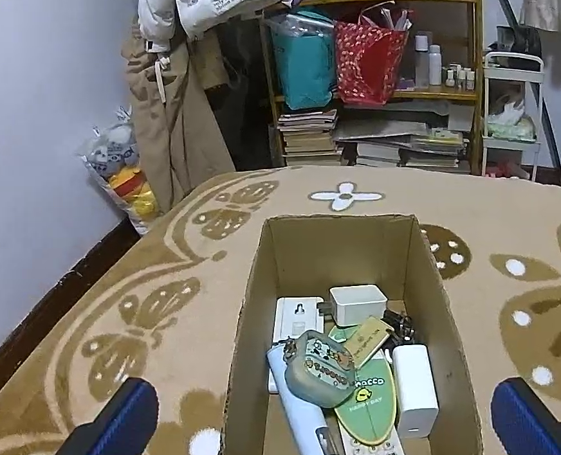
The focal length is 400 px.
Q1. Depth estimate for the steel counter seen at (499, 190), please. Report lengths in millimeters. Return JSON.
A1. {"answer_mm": null}

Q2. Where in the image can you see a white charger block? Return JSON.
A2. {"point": [415, 391]}

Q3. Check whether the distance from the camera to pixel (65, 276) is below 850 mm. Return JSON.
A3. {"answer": false}

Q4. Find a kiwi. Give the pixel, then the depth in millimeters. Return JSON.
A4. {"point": null, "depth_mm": null}

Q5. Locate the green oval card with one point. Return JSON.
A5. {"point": [370, 400]}

